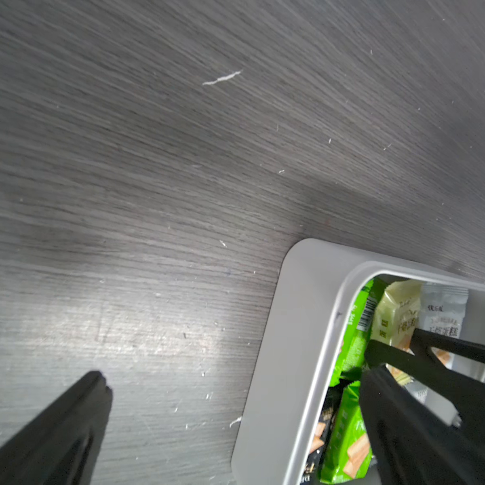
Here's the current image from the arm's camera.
Tell me the distance from the viewpoint to the storage box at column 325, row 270. Answer in cm. Just the number. 15.6
Before grasping the storage box, what lateral and vertical alignment move is needed? Answer in cm. Just the number. Positive means right and down. (5.8, -0.2)
What's the horizontal offset of the green DRYCAKE packet at column 353, row 339 from the tool tip in this view? Answer in cm. Just the number. Use signs: + is right. 8.9
